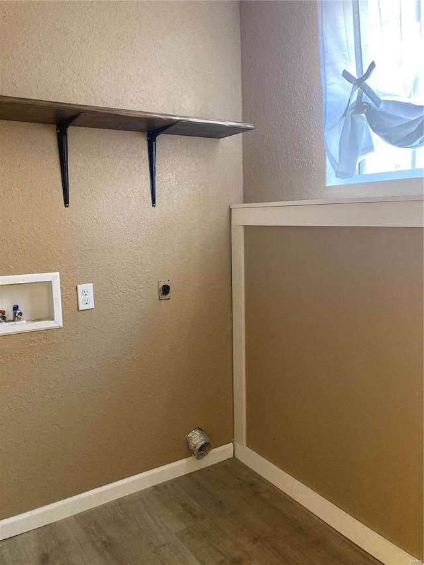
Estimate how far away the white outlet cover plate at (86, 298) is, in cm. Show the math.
Endpoints: (84, 283), (86, 310)
Actual size ≈ 11.1 cm
Apparent size = √((86 − 84)² + (310 − 283)²) = 27 px
Focal length ≈ 490 px
Depth = focal length × actual size / apparent size = 490 × 11.1 / 27 = 201.4 cm
